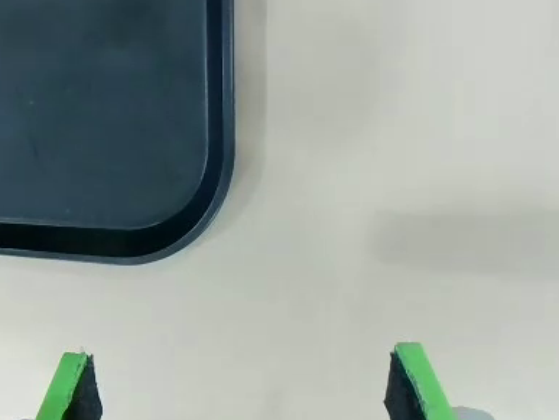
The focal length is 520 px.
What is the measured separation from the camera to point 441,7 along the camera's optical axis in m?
0.213

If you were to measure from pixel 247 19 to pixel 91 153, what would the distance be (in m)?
0.099

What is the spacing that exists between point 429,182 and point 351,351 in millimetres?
98

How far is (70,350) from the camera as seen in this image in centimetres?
28.6

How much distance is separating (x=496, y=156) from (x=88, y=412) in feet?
0.661

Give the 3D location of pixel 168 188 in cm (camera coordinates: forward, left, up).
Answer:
(24.6, 5.3, 1.0)

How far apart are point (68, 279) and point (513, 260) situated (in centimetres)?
23.6

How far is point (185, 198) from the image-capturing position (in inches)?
9.72

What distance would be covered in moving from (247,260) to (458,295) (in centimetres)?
10.9

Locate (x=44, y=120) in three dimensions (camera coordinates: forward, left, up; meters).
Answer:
(0.240, 0.117, 0.045)

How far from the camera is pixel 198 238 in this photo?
256mm

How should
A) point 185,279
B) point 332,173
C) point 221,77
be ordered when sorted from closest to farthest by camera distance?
point 221,77, point 332,173, point 185,279

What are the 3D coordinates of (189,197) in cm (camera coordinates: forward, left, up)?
(24.7, 4.3, 0.6)

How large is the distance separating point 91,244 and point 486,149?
0.197m

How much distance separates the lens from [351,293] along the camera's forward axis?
10.18 inches

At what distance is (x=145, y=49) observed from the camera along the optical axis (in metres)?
0.226

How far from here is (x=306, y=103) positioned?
0.760 ft

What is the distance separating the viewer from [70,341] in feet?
0.933

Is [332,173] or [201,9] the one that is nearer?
[201,9]

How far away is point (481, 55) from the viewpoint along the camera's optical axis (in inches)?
8.56

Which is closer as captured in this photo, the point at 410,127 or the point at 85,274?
the point at 410,127

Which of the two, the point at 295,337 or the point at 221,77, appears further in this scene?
the point at 295,337

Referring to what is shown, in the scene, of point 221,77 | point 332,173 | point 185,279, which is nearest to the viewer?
point 221,77
